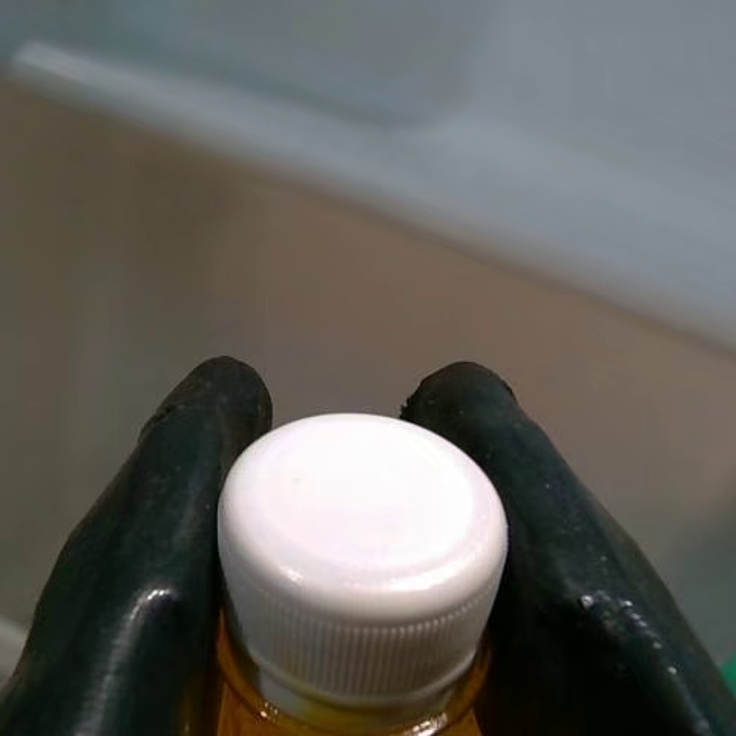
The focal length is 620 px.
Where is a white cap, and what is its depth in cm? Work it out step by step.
Location: (364, 528)
Opposite edges: (223, 563), (504, 558)
Apparent size = sqrt((504 - 223)^2 + (563 - 558)^2) = 281 px
Physical size: about 2.7 cm
Distance = focal length * physical size / apparent size = 620 * 2.7 / 281 = 6.0 cm
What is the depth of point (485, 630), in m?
0.062
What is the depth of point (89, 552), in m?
0.059
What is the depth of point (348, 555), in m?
0.056
